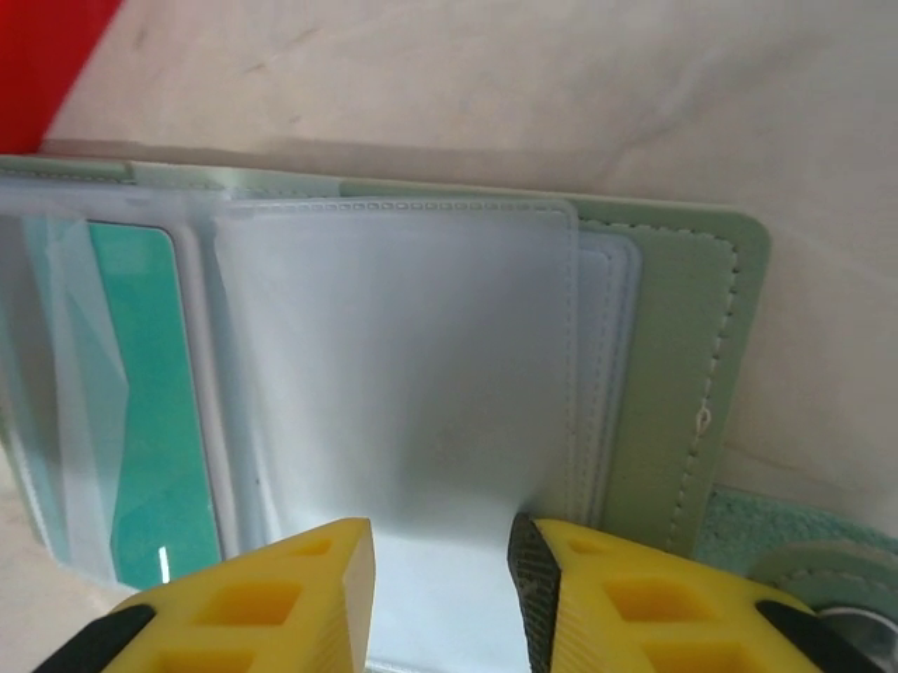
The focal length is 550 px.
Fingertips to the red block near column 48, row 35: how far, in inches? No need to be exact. roughly 4 inches
